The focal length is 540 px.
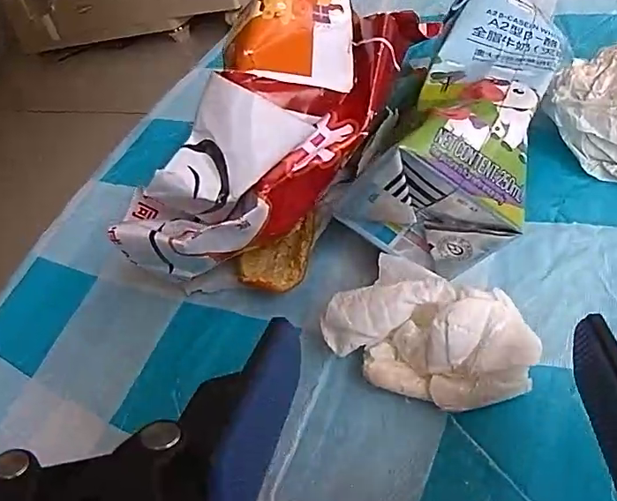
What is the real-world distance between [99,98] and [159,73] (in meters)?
0.236

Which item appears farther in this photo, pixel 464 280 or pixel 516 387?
pixel 464 280

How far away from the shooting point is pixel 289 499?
14.0 centimetres

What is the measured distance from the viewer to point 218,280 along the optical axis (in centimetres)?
20.6

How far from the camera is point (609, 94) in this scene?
166 mm

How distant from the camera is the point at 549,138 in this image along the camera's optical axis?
0.655 feet

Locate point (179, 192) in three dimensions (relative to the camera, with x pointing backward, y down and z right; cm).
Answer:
(-16.0, -1.6, -3.9)

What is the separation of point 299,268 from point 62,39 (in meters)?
2.406

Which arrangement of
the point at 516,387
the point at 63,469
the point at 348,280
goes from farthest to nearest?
the point at 348,280 → the point at 516,387 → the point at 63,469

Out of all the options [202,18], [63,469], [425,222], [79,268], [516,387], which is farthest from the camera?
[202,18]

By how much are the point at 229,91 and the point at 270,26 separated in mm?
38

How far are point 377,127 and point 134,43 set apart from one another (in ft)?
6.687

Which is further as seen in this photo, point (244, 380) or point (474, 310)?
point (474, 310)

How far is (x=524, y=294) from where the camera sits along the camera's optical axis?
0.519 feet

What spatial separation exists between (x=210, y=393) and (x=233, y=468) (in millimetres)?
17

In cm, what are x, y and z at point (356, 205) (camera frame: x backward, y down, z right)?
(-15.9, -1.3, 1.4)

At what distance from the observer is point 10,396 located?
0.203 meters

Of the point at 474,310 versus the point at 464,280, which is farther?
the point at 464,280

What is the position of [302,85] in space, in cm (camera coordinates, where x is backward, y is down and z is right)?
(-16.0, -4.9, -0.3)

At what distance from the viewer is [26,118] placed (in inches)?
71.89

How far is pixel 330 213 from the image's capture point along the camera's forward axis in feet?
0.606

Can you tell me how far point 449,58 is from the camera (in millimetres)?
176

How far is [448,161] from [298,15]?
0.086m
